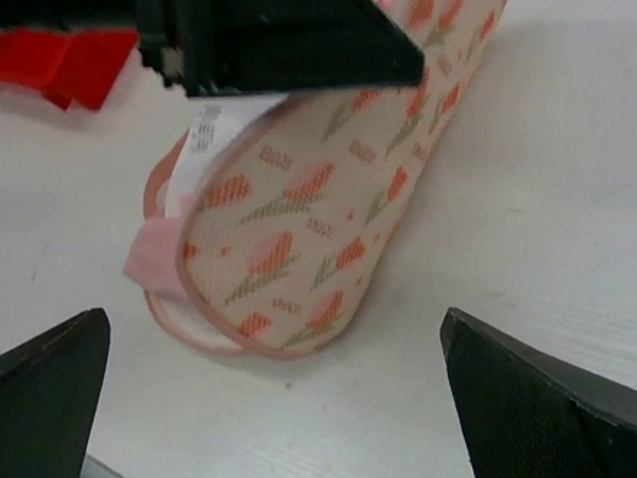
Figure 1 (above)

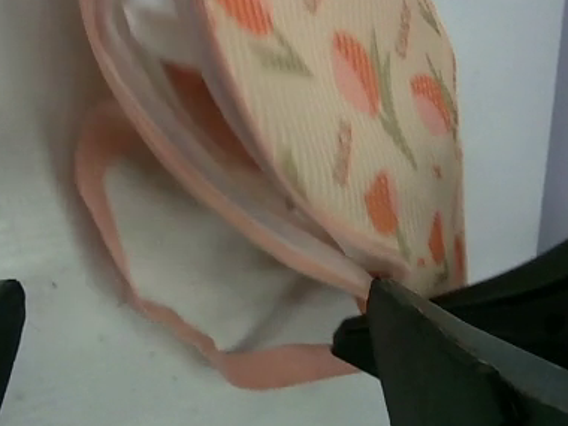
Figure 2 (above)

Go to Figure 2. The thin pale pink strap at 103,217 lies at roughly 8.3 in from the camera.
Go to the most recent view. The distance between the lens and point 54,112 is 7.5 in.
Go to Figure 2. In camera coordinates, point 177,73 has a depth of 6.4 in.
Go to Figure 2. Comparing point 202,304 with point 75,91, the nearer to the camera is point 75,91.
